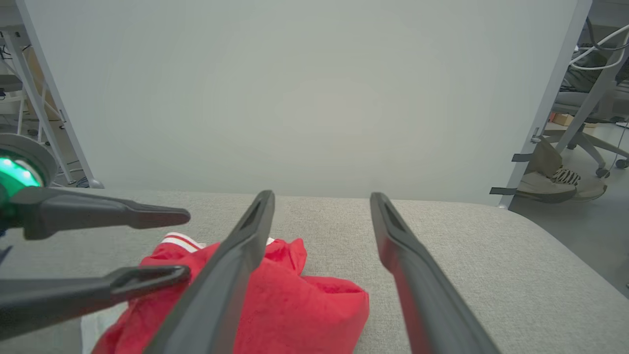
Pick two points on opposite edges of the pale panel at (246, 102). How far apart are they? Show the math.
Actual size ≈ 116.6 cm
Edge pixels: (64, 102), (539, 102)
Apparent size = 539 - 64 = 475 px
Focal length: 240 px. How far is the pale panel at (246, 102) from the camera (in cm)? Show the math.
Distance from the camera = focal length · actual size / apparent size = 240 · 116.6 / 475 = 58.9 cm
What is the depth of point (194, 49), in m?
0.523
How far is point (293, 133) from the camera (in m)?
0.589
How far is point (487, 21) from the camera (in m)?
0.447
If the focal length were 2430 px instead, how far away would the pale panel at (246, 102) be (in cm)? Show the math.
Distance from the camera = focal length · actual size / apparent size = 2430 · 116.6 / 475 = 596.5 cm
